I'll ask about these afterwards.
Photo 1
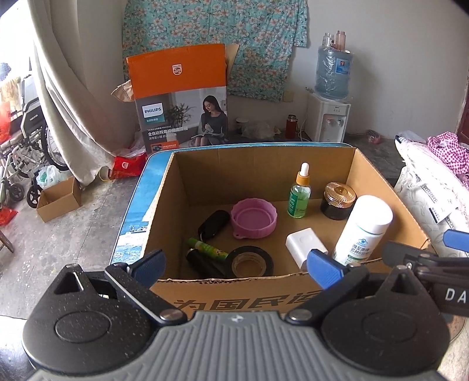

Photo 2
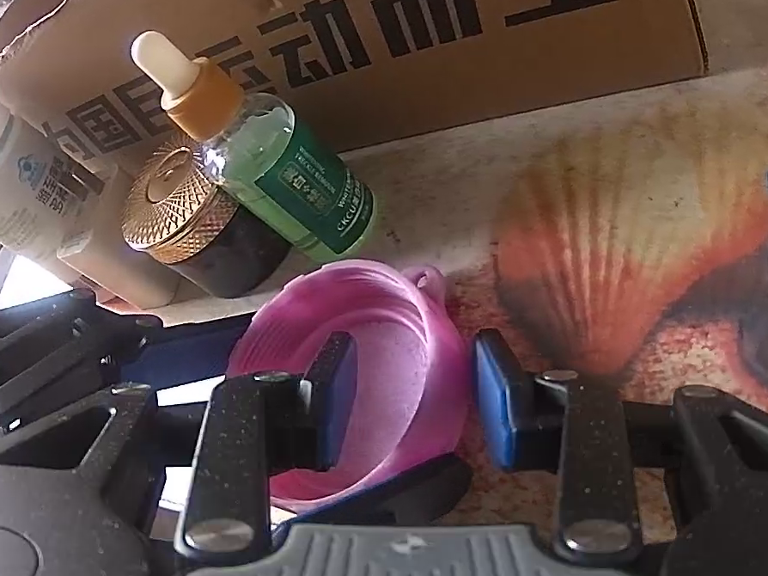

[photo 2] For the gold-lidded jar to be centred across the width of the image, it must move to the right.
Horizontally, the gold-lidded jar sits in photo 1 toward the right.
